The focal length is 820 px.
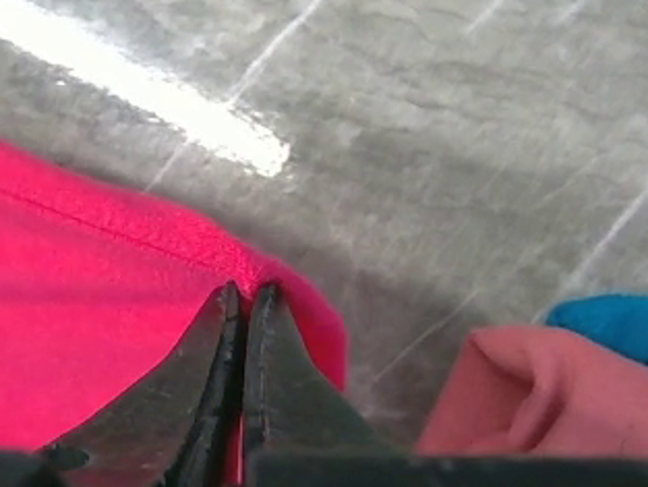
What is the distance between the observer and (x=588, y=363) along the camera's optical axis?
190mm

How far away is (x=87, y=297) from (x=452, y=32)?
140 mm

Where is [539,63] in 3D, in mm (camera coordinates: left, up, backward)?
(-63, 53, -239)

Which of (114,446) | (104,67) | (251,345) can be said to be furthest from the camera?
(104,67)

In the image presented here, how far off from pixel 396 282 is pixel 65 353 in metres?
0.108

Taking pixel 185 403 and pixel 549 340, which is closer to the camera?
pixel 185 403

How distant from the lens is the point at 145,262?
250 mm

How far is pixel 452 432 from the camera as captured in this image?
0.212 meters

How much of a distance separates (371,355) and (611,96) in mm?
103

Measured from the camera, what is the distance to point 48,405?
25.9 cm

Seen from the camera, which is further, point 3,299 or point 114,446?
point 3,299

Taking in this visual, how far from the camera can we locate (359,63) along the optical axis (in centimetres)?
24.8

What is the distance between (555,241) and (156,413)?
0.572 ft

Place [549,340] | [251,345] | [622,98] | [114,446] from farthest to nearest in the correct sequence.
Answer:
1. [622,98]
2. [549,340]
3. [251,345]
4. [114,446]

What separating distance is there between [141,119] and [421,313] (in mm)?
108

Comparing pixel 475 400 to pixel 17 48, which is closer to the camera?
pixel 475 400

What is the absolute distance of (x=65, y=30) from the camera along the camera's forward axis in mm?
263

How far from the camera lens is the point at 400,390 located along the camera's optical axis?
24.7 cm

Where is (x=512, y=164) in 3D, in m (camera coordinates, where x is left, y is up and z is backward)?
(-0.055, 0.023, -0.241)

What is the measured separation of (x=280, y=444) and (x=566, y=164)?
18.0 centimetres

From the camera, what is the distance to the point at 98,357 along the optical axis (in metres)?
0.256

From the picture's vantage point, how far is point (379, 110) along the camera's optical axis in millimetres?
247

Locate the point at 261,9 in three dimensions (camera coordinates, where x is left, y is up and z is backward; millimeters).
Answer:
(20, 74, -252)
